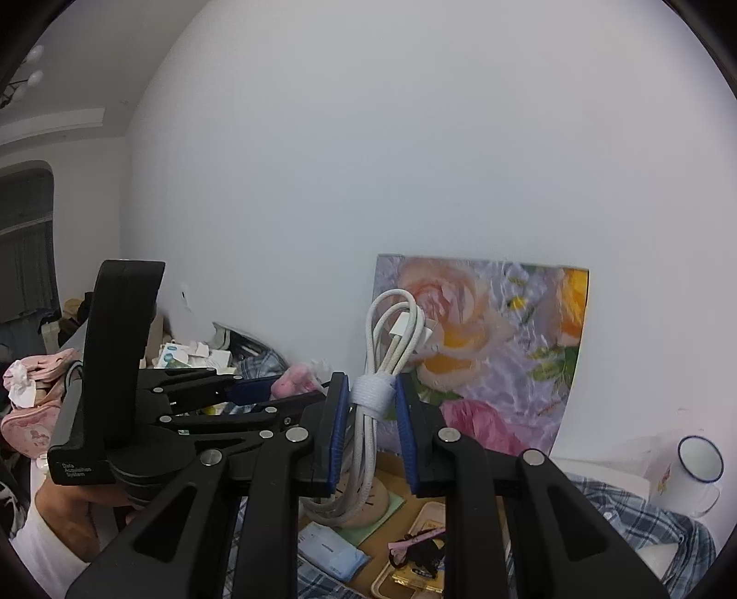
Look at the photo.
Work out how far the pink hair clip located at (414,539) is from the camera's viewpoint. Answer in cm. 20.4
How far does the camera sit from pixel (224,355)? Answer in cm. 54.4
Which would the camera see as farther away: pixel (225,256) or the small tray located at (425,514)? pixel (225,256)
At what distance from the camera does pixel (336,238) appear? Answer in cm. 46.5
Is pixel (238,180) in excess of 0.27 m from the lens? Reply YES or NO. YES
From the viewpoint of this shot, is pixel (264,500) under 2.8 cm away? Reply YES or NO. NO
